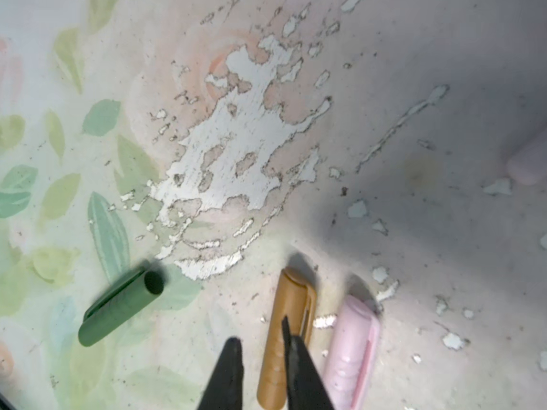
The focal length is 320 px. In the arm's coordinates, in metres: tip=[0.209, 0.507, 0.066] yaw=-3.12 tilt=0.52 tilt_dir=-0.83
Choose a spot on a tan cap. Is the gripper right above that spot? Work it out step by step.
Tan cap: pixel (298, 291)
Spot straight below the gripper: (290, 295)
Gap right in the image ≈ 0.003 m
Gap up in the image ≈ 0.002 m
Image right, in the arm's axes = (cos(yaw), sin(yaw)) = (cos(-3.12), sin(-3.12)) = (-1.000, -0.022)
Image up, in the arm's axes = (-sin(yaw), cos(yaw)) = (0.022, -1.000)
Move = gap right × image right + gap up × image up = 0.003 × (-1.000, -0.022) + 0.002 × (0.022, -1.000) = (-0.003, -0.002) m
Target = tip + move = (0.209, 0.507) + (-0.003, -0.002) = (0.206, 0.505) m
Distance to move = √((-0.003)² + (-0.002)²) = 0.004 m
Lined up (within 0.02 m)? 0.004 < 0.02, so yes
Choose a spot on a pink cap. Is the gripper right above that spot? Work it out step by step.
Pink cap: pixel (351, 350)
Spot straight below the gripper: (290, 295)
Gap right in the image ≈ 0.025 m
Gap up in the image ≈ -0.018 m
Image right, in the arm's axes = (cos(yaw), sin(yaw)) = (cos(-3.12), sin(-3.12)) = (-1.000, -0.022)
Image up, in the arm's axes = (-sin(yaw), cos(yaw)) = (0.022, -1.000)
Move = gap right × image right + gap up × image up = 0.025 × (-1.000, -0.022) + (-0.018) × (0.022, -1.000) = (-0.025, 0.017) m
Target = tip + move = (0.209, 0.507) + (-0.025, 0.017) = (0.184, 0.524) m
Distance to move = √((-0.025)² + 0.017²) = 0.030 m
Lined up (within 0.02 m)? 0.030 ≥ 0.02, so no
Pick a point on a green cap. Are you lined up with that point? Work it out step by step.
Green cap: pixel (122, 310)
Spot straight below the gripper: (290, 295)
Gap right in the image ≈ -0.084 m
Gap up in the image ≈ -0.020 m
Image right, in the arm's axes = (cos(yaw), sin(yaw)) = (cos(-3.12), sin(-3.12)) = (-1.000, -0.022)
Image up, in the arm's axes = (-sin(yaw), cos(yaw)) = (0.022, -1.000)
Move = gap right × image right + gap up × image up = -0.084 × (-1.000, -0.022) + (-0.020) × (0.022, -1.000) = (0.084, 0.022) m
Target = tip + move = (0.209, 0.507) + (0.084, 0.022) = (0.293, 0.529) m
Distance to move = √(0.084² + 0.022²) = 0.087 m
Lined up (within 0.02 m)? 0.087 ≥ 0.02, so no
